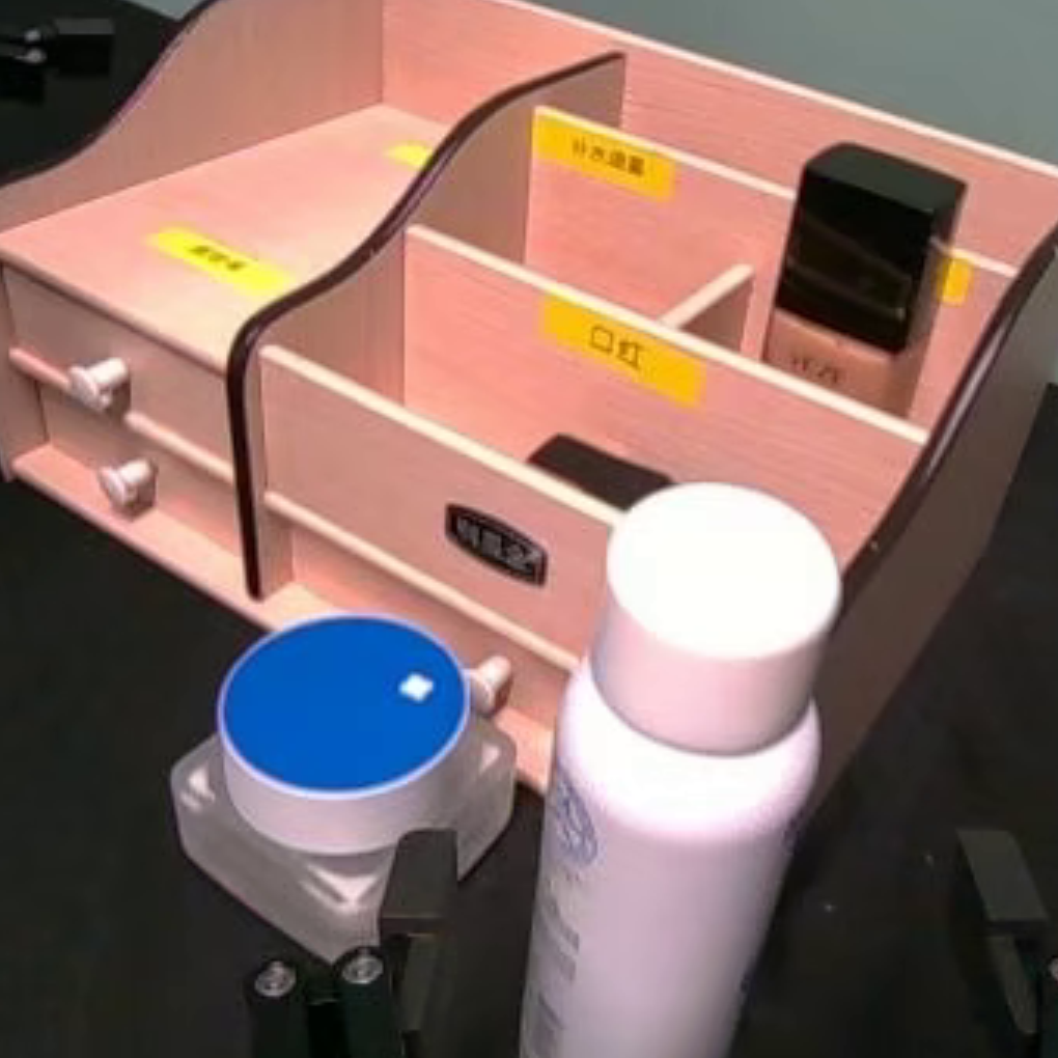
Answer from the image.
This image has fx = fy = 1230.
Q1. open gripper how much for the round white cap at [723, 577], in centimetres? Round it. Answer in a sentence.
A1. The real-world width of the round white cap at [723, 577] is close to 3 cm.

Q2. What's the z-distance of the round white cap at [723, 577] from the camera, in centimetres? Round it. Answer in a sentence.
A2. The estimated depth of the round white cap at [723, 577] from the camera is 17 cm.

